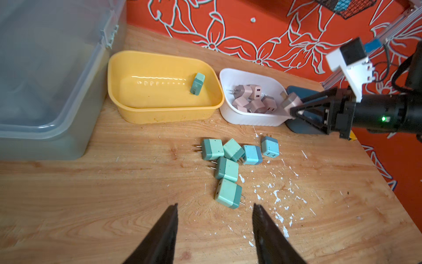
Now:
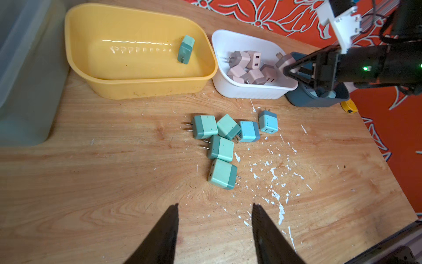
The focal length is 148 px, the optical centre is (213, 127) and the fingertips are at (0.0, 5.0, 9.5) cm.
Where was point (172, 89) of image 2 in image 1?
[186, 116]
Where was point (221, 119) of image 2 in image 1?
[227, 142]
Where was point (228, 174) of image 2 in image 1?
[233, 193]
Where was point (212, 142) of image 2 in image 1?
[219, 163]
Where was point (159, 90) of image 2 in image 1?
[174, 116]
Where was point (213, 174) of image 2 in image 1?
[220, 193]
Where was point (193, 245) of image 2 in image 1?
[200, 262]
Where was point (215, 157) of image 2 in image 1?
[221, 177]
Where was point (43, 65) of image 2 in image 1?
[91, 97]
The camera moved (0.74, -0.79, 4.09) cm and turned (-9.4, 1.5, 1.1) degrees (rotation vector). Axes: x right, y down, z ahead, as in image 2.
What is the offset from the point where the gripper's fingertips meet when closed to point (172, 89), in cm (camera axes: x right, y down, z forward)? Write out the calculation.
In image 1: (186, 116)
Lens distortion: small
Corrected for the turn = (186, 116) rotated by (9.4, -1.5, -1.1) degrees = (181, 92)
Shift in x = 181 - 172 = 9 px, too small to triangulate
Estimated depth ≈ 28.8 cm
Right of the camera ≈ -7.9 cm
Down from the camera ≈ -6.9 cm
Offset = (right, down, depth) - fingertips = (-7.9, -6.9, 28.8) - (0.0, 5.0, 9.5) = (-7.9, -11.9, 19.3) cm
Between the fingers? no
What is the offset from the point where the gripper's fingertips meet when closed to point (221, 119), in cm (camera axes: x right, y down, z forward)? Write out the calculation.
In image 1: (227, 142)
Lens distortion: small
Corrected for the turn = (227, 142) rotated by (9.4, -1.5, -1.1) degrees = (223, 117)
Shift in x = 223 - 221 = 2 px, too small to triangulate
Estimated depth ≈ 31.3 cm
Right of the camera = (x - centre x) · depth / focal length = (221 - 213) · 31.3 / 148 = 1.7 cm
Down from the camera = (y - centre y) · depth / focal length = (119 - 127) · 31.3 / 148 = -1.7 cm
Offset = (right, down, depth) - fingertips = (1.7, -1.7, 31.3) - (0.0, 5.0, 9.5) = (1.7, -6.7, 21.8) cm
Between the fingers? no
